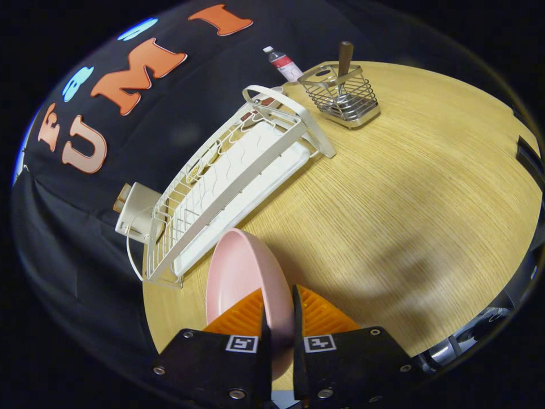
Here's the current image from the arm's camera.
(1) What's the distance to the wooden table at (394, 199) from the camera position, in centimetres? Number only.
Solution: 16.3
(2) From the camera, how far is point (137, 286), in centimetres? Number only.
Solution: 70.8
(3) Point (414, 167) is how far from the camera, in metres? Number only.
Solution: 0.161
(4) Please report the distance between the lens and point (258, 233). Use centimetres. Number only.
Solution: 26.0
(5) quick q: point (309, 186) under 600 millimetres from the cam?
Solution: yes
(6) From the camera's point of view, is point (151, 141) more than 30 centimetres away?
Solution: yes
